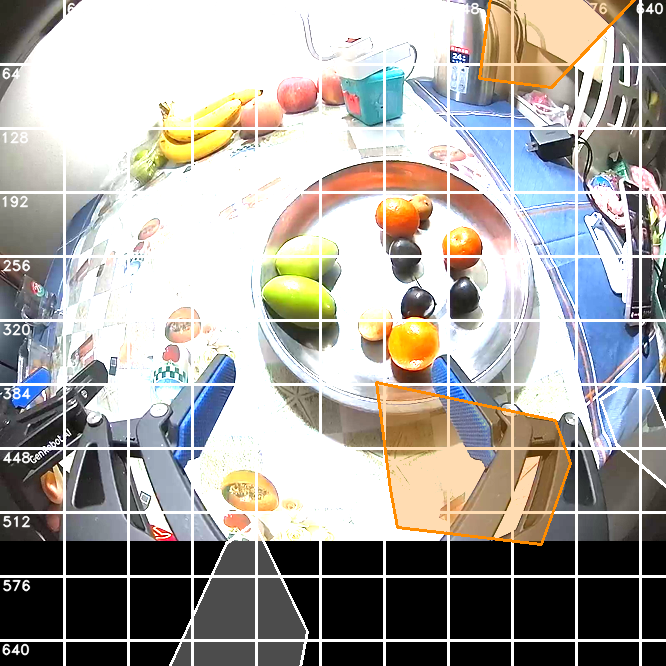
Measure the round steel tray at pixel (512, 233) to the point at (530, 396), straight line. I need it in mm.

~138mm

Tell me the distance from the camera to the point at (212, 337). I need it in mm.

It's 219mm away.

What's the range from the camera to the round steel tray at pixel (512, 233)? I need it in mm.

177mm or so.

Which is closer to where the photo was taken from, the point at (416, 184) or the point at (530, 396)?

The point at (530, 396) is the nearer one.

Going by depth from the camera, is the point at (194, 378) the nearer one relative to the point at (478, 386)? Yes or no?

No

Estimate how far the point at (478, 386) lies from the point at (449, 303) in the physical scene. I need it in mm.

Around 113mm.

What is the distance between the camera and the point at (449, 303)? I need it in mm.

The depth is 183mm.

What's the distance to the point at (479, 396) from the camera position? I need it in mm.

Somewhere near 73mm.

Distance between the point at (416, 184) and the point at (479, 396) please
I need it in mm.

The distance is about 220mm.

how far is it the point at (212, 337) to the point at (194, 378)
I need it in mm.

Roughly 45mm in a straight line.

